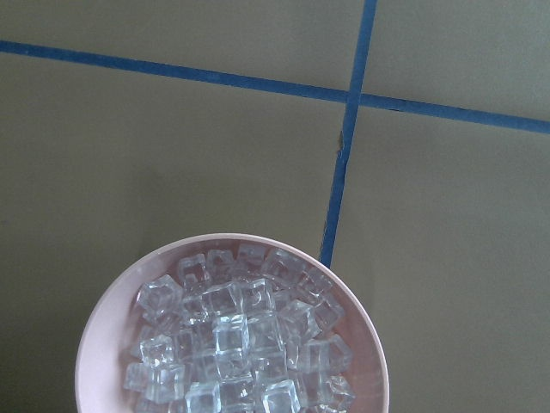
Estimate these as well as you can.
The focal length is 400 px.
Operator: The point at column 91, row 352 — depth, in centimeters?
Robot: The camera is 26.6 centimeters from the point at column 91, row 352.
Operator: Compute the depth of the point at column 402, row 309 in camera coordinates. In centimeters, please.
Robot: The camera is 34.2 centimeters from the point at column 402, row 309.
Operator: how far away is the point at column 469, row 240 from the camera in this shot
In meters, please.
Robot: The camera is 0.337 meters from the point at column 469, row 240.
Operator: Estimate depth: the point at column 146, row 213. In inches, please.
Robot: Approximately 13.8 inches.
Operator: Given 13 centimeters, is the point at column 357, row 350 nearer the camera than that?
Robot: No.
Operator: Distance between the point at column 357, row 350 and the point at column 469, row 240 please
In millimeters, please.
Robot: It's about 138 millimeters.
